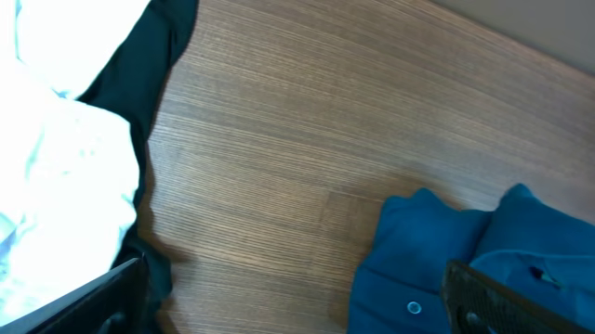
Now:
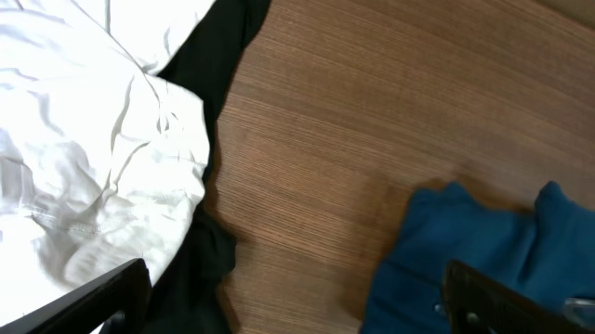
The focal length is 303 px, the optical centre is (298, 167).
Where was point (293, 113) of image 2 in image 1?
[227, 128]
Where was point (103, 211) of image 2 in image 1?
[17, 247]
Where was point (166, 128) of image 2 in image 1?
[90, 153]
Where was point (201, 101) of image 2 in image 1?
[128, 123]
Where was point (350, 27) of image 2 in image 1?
[277, 40]
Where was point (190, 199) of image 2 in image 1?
[119, 226]
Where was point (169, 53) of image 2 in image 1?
[91, 77]
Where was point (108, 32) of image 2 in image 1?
[18, 58]
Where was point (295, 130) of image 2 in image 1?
[230, 144]
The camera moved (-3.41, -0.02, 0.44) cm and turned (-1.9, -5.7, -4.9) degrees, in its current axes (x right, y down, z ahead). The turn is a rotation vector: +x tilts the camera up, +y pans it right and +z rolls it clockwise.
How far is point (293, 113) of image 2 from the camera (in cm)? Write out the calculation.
Match in image 1: (227, 128)
Lens distortion: small
With the camera's turn undone = (227, 128) rotated by (1.9, 5.7, 4.9) degrees = (262, 114)
Parallax in x = 262 - 293 = -31 px
Pixels from centre = 262 - 298 = -36 px
Depth = (focal length × move right - pixels from centre × move ahead) / parallax = (303 × (-3.41) - (-36) × 0.44) / (-31) = (-1033.23 - (-15.84)) / (-31) = -1017.39 / (-31) = 32.8 cm
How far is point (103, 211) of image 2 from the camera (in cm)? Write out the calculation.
Match in image 1: (17, 247)
Lens distortion: small
With the camera's turn undone = (17, 247) rotated by (1.9, 5.7, 4.9) degrees = (65, 209)
Parallax in x = 65 - 103 = -38 px
Pixels from centre = 65 - 298 = -233 px
Depth = (focal length × move right - pixels from centre × move ahead) / parallax = (303 × (-3.41) - (-233) × 0.44) / (-38) = (-1033.23 - (-102.52)) / (-38) = -930.71 / (-38) = 24.5 cm
